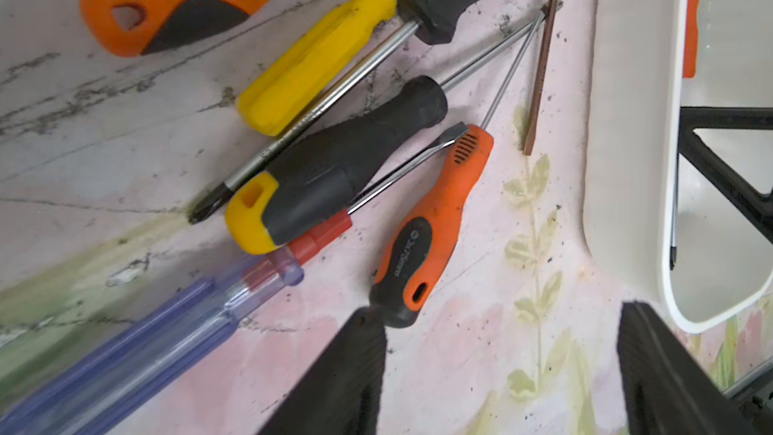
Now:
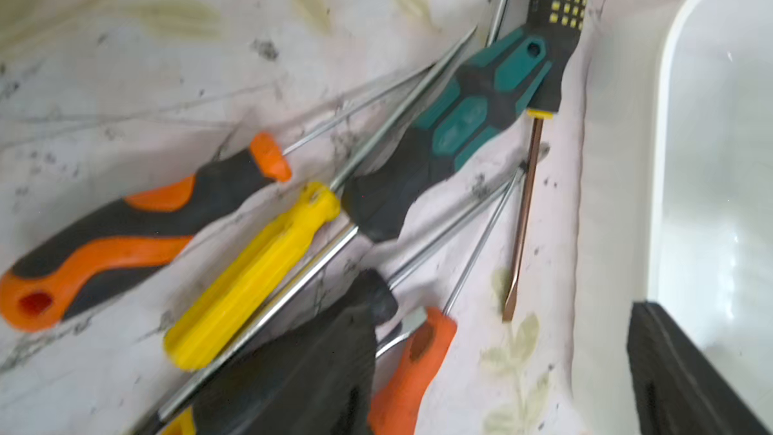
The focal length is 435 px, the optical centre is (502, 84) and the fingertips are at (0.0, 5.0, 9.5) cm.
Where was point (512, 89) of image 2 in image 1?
out of view
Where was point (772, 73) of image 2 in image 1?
out of view
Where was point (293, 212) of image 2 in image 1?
[357, 0]
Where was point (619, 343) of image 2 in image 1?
[641, 168]
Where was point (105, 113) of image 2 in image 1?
out of view
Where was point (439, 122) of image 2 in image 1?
out of view
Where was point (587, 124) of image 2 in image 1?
out of view
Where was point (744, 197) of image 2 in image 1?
[711, 77]
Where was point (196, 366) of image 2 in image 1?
[270, 132]
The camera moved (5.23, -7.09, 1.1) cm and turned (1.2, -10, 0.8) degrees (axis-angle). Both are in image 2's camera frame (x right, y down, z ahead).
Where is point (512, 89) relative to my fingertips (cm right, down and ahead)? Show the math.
In image 1: out of view, so can't triangulate
Depth by eye ~ 17.8 cm
Right of the camera = (x - centre x) * depth / focal length = (512 - 502) * 17.8 / 435 = 0.4 cm
Down from the camera = (y - centre y) * depth / focal length = (89 - 84) * 17.8 / 435 = 0.2 cm
From the fingertips = (right, down, depth) - fingertips = (0.4, 0.2, 17.8) - (0.0, 5.0, 9.5) = (0.4, -4.8, 8.3) cm
Between the fingers? no
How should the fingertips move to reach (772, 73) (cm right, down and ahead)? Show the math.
In image 1: out of view, so can't triangulate
Depth by eye ~ 28.3 cm
Right of the camera = (x - centre x) * depth / focal length = (772 - 502) * 28.3 / 435 = 17.6 cm
Down from the camera = (y - centre y) * depth / focal length = (73 - 84) * 28.3 / 435 = -0.7 cm
From the fingertips = (right, down, depth) - fingertips = (17.6, -0.7, 28.3) - (0.0, 5.0, 9.5) = (17.6, -5.7, 18.8) cm
Between the fingers? no
